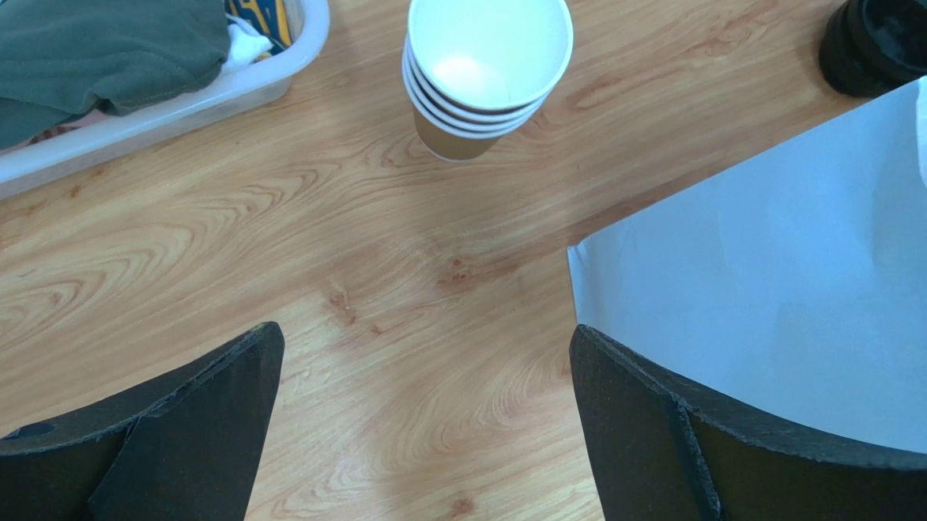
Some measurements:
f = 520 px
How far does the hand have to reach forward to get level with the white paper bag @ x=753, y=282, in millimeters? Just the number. 46
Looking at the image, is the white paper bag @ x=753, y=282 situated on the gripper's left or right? right
